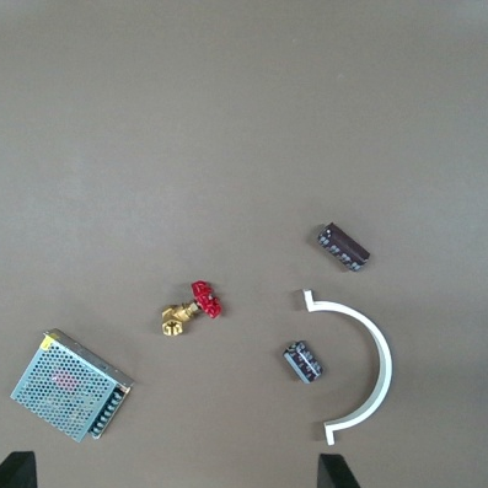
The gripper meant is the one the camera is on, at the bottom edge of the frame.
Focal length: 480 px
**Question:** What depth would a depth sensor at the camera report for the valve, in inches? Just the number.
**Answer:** 23.4

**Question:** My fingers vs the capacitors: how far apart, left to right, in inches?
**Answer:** 5.1 right

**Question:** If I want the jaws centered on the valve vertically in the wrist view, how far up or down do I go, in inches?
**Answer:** 0.6 up

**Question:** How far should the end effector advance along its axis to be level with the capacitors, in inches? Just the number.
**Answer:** 16.7

